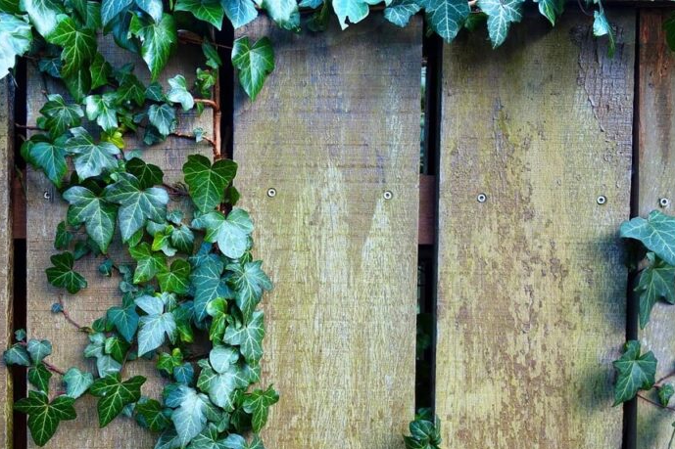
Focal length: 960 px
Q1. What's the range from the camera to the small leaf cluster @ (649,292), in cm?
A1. around 74.2 cm

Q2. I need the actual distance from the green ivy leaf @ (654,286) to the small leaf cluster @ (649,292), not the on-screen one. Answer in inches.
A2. around 0.3 in

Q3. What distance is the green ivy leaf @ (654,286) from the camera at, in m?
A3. around 0.743 m

